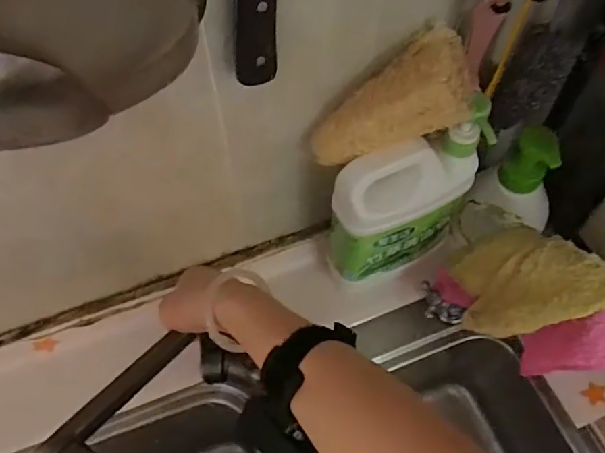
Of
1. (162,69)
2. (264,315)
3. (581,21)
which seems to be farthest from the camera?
(581,21)

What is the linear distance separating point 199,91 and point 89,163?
10.4 centimetres

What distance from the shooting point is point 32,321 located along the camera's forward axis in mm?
576

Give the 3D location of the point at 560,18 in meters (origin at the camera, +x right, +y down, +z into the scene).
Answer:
(0.233, -0.188, 0.469)

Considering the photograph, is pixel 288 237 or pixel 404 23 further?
pixel 288 237

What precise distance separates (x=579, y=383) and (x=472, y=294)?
18.0cm

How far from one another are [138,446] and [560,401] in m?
0.578

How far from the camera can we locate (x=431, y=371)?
75.7cm

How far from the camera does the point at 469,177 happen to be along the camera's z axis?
51.4 centimetres

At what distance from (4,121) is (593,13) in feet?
1.583

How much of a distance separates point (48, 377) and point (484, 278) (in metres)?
0.509

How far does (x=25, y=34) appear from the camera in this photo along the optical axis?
0.248 meters

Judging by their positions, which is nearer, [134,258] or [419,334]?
[134,258]

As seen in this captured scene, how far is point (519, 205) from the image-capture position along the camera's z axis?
567 millimetres

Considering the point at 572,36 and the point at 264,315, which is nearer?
the point at 264,315

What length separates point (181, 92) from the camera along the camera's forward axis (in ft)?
1.335

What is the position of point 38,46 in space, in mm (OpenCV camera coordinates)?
(-124, -84, 254)

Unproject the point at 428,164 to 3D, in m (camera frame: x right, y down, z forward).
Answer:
(0.115, -0.057, 0.481)

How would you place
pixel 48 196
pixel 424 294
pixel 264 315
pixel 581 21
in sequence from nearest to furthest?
pixel 264 315 → pixel 48 196 → pixel 581 21 → pixel 424 294

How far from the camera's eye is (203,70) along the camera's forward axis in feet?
1.304

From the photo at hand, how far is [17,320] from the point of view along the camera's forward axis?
57.5cm

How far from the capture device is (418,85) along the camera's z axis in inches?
16.19

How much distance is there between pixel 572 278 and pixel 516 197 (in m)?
0.160
